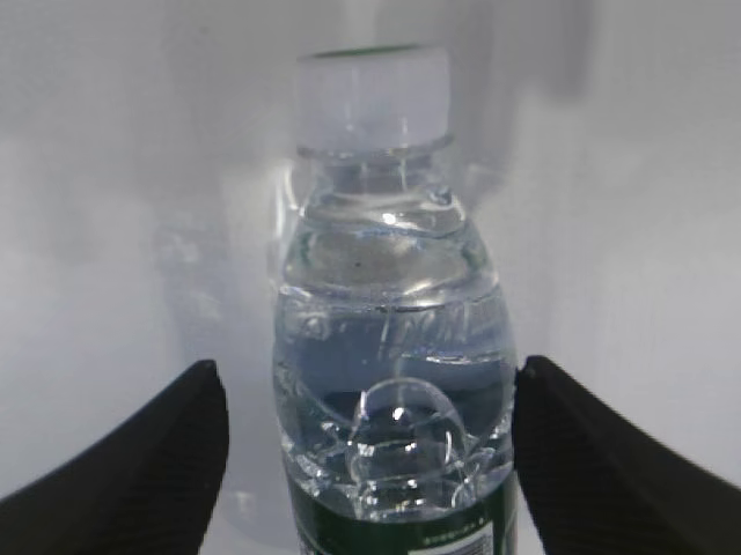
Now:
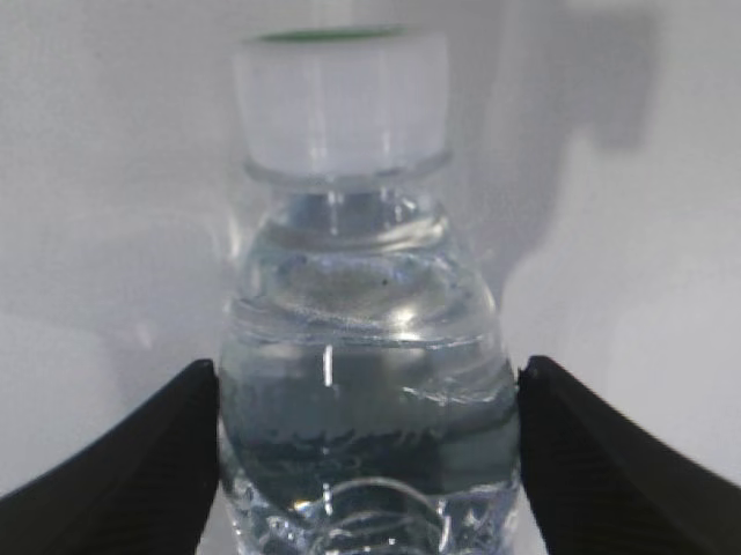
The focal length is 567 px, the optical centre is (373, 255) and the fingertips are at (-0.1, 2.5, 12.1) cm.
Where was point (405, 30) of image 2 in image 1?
[419, 46]
